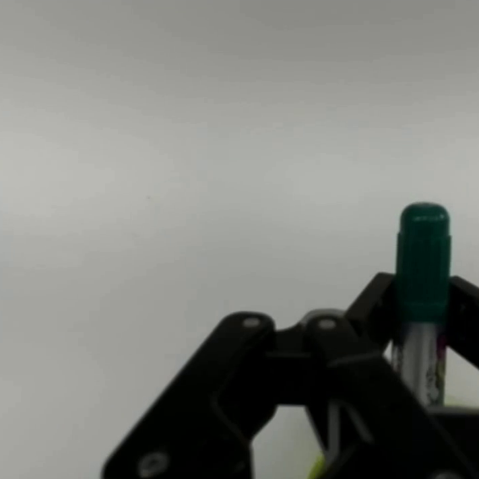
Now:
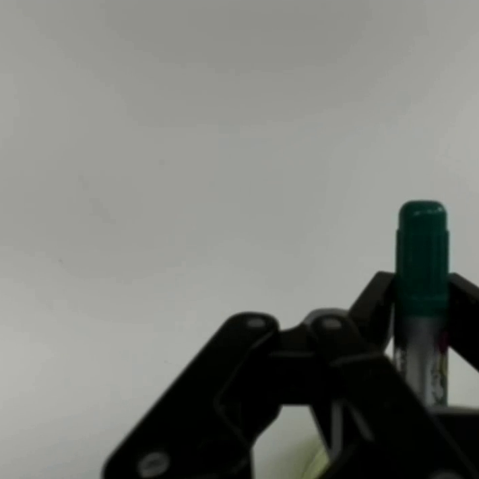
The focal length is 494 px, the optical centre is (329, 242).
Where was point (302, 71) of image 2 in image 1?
[394, 20]
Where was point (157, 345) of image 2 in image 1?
[222, 284]
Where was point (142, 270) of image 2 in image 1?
[216, 213]
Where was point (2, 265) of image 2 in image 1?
[100, 194]
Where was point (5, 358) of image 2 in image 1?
[98, 276]
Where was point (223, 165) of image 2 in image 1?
[300, 117]
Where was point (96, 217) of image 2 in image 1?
[181, 158]
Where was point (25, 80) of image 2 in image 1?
[130, 19]
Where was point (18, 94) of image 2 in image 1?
[123, 33]
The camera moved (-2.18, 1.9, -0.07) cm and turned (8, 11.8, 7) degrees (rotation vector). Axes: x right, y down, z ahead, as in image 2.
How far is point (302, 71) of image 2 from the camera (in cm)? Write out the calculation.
Match in image 1: (394, 20)
Lens distortion: small
Corrected for the turn = (394, 20) rotated by (-8, -11.8, -7) degrees = (269, 99)
Parallax in x = 269 - 302 = -33 px
Pixels from centre = 269 - 329 = -60 px
Depth = (focal length * move right - pixels from centre * move ahead) / parallax = (494 * (-2.18) - (-60) * (-0.07)) / (-33) = (-1076.92 - 4.2) / (-33) = -1081.12 / (-33) = 32.8 cm
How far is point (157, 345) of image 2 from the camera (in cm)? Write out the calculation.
Match in image 1: (222, 284)
Lens distortion: small
Corrected for the turn = (222, 284) rotated by (-8, -11.8, -7) degrees = (116, 381)
Parallax in x = 116 - 157 = -41 px
Pixels from centre = 116 - 329 = -213 px
Depth = (focal length * move right - pixels from centre * move ahead) / parallax = (494 * (-2.18) - (-213) * (-0.07)) / (-41) = (-1076.92 - 14.91) / (-41) = -1091.83 / (-41) = 26.6 cm
